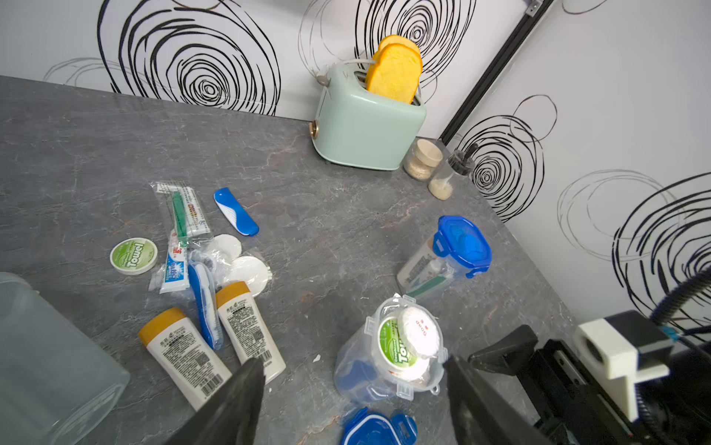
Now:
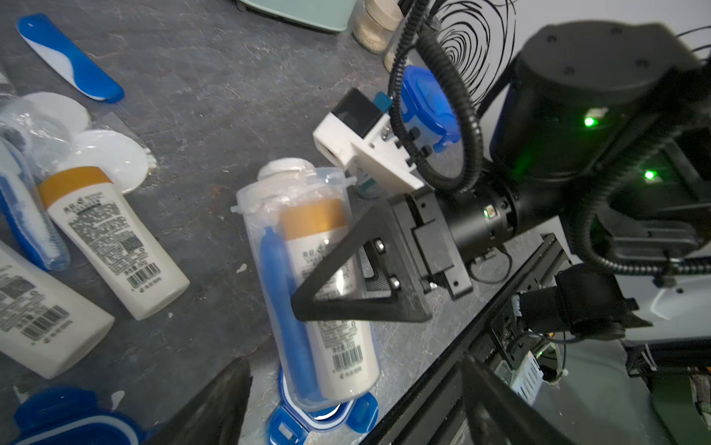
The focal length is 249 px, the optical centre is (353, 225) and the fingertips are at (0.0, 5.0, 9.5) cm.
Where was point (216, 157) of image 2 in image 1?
[306, 270]
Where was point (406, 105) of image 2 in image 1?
[442, 246]
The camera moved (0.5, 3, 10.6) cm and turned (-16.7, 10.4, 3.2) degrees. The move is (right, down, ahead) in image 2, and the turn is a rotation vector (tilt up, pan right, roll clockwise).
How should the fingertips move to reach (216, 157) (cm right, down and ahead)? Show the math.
In image 1: (306, 270)
Lens distortion: small, but non-square pixels can throw off triangulation
Estimated depth ≈ 27.2 cm
Right of the camera ≈ -15.0 cm
Down from the camera ≈ -7.0 cm
From the fingertips = (right, down, depth) - fingertips = (-15.0, -7.0, 27.2) - (0.0, 5.0, 9.5) = (-15.0, -12.0, 17.7) cm
Between the fingers? no
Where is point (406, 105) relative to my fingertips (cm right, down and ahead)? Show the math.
In image 1: (442, 246)
Lens distortion: small, but non-square pixels can throw off triangulation
Estimated depth ≈ 24.5 cm
Right of the camera ≈ 5.3 cm
Down from the camera ≈ -11.0 cm
From the fingertips = (right, down, depth) - fingertips = (5.3, -11.0, 24.5) - (0.0, 5.0, 9.5) = (5.3, -16.0, 15.0) cm
Between the fingers? no
